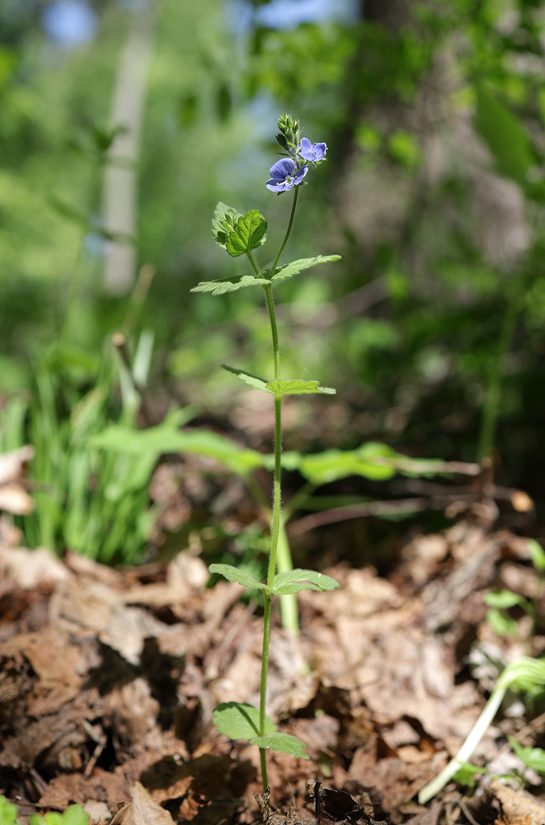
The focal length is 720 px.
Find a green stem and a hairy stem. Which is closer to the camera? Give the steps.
Green stem: pixel (275, 486), depth ≈ 18.7 cm
Hairy stem: pixel (287, 233), depth ≈ 16.0 cm
Comparison: 16.0 < 18.7
Answer: hairy stem
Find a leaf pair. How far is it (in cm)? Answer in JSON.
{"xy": [262, 281], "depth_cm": 16.5}
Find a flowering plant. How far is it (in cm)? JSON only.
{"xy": [295, 579], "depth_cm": 18.2}
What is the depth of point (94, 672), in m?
0.239
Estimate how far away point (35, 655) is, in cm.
23.6
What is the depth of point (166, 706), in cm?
23.7
